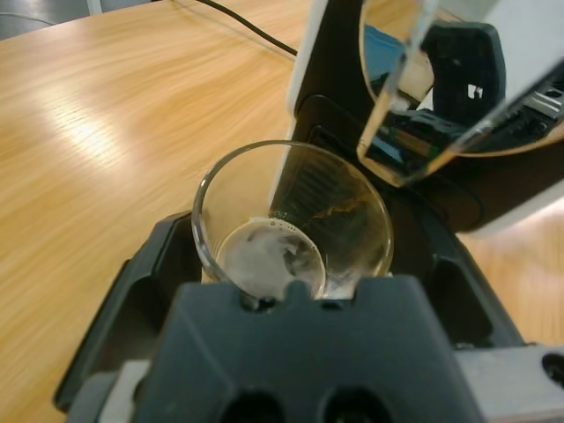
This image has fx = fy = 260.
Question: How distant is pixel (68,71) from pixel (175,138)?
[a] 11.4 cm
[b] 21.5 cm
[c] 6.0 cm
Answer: a

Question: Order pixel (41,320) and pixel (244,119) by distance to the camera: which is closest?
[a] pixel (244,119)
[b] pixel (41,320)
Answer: b

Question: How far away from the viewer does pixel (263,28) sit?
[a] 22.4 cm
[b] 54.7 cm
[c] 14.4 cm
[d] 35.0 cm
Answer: d

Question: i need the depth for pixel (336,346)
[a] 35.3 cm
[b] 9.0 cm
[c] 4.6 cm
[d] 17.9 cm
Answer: c

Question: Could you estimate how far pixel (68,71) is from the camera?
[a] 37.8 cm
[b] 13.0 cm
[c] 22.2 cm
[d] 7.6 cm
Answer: c

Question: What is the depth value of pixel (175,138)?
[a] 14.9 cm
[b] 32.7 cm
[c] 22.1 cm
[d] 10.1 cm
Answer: c

